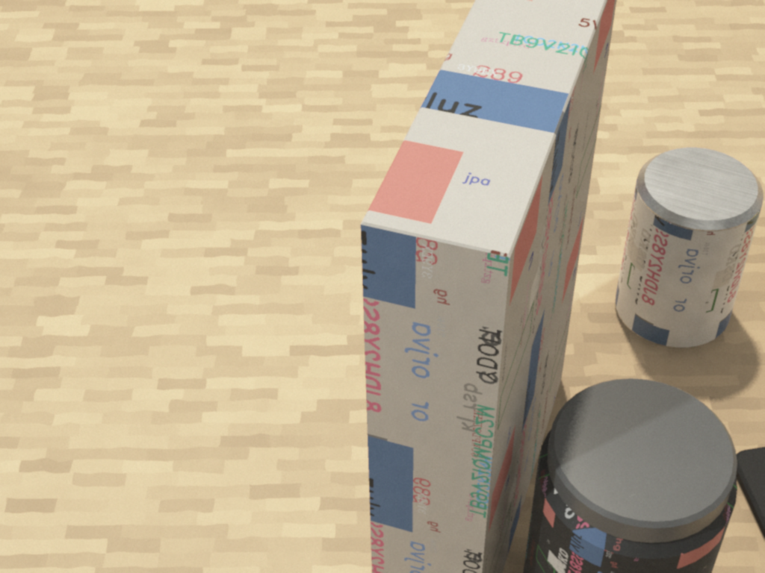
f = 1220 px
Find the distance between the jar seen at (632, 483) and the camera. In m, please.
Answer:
0.521 meters
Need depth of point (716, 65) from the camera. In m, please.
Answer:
0.988 meters
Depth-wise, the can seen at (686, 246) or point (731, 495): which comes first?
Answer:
Point (731, 495)
